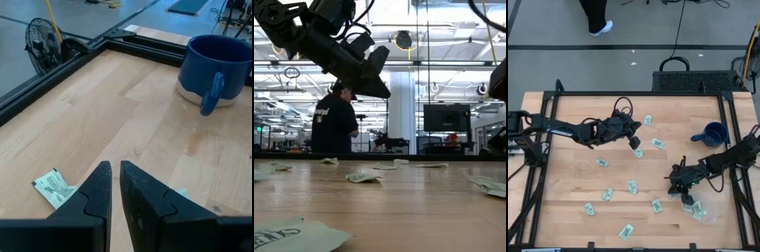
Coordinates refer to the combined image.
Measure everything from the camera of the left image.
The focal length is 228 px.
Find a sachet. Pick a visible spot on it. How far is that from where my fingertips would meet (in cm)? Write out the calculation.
Where the fingertips would meet: at (113, 167), depth ≈ 11.0 cm
Sachet: at (54, 188), depth ≈ 26.8 cm
Ahead = object depth − fingertip depth = 26.8 − 11.0 = 15.8 cm
Right of the fingertips ≈ -5.6 cm
Down from the fingertips ≈ 5.2 cm
Straight-line distance = √(ahead² + right² + down²) = √(15.8² + (-5.6)² + 5.2²) = 17.6 cm
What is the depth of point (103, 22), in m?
3.174
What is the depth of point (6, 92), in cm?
194.2
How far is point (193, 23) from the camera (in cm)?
308.6
